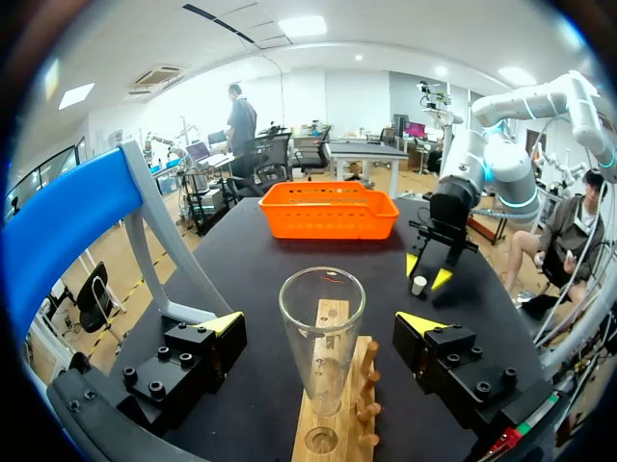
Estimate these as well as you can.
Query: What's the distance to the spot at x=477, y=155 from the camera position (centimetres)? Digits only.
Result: 28.6
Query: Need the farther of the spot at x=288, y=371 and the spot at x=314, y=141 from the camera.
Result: spot at x=314, y=141
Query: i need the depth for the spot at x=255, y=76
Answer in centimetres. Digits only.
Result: 371.1
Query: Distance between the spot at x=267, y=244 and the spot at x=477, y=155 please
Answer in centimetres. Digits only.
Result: 48.7
